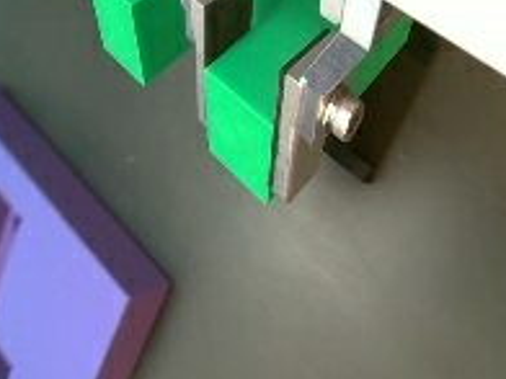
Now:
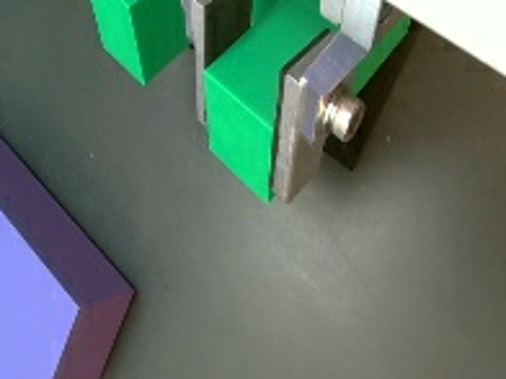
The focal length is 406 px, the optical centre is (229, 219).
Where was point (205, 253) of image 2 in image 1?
[235, 252]
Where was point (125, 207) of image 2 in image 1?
[161, 207]
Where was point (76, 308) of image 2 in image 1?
[123, 298]
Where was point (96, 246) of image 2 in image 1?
[135, 241]
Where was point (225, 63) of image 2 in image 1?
moved
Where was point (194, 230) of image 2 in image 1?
[226, 230]
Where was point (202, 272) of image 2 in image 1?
[233, 268]
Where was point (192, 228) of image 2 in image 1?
[224, 228]
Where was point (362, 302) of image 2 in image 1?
[377, 299]
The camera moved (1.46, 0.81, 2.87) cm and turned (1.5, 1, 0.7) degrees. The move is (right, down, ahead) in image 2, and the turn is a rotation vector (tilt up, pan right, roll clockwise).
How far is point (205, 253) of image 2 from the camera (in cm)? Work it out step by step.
Match in image 1: (235, 252)
Lens distortion: small, but non-square pixels can throw off triangulation
Depth ≈ 24.8 cm
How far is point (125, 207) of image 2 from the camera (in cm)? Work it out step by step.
Match in image 1: (161, 207)
Lens distortion: small
Without the rotation = (161, 207) rotated by (-1.5, -1, -0.7) degrees = (154, 218)
Parallax in x = 154 − 125 = 29 px
Pixels from centre = 154 − 229 = -75 px
Depth = (focal length × move right − pixels from centre × move ahead) ÷ parallax = (406 × 1.46 − (-75) × 2.87) ÷ 29 = (592.76 − (-215.25)) ÷ 29 = 808.01 ÷ 29 = 27.9 cm
